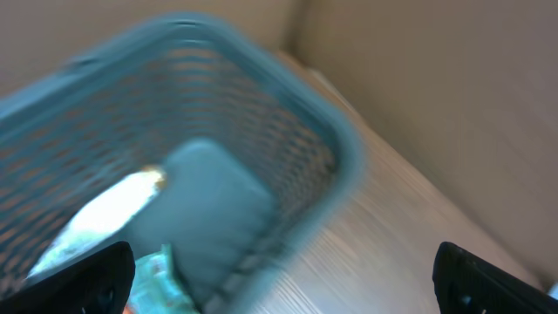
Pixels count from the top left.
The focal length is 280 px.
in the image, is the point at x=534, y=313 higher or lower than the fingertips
lower
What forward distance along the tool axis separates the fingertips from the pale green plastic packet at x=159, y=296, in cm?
20.5 cm
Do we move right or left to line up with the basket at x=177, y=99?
left
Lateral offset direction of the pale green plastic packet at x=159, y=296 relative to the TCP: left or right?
left
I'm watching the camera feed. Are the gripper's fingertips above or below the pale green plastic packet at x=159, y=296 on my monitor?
above
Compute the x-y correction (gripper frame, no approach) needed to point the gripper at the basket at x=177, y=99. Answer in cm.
left 15.7 cm; down 3.8 cm
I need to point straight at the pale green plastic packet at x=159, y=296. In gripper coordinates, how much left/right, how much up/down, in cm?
left 17.4 cm; down 28.7 cm
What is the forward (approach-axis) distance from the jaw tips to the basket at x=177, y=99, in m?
0.354 m
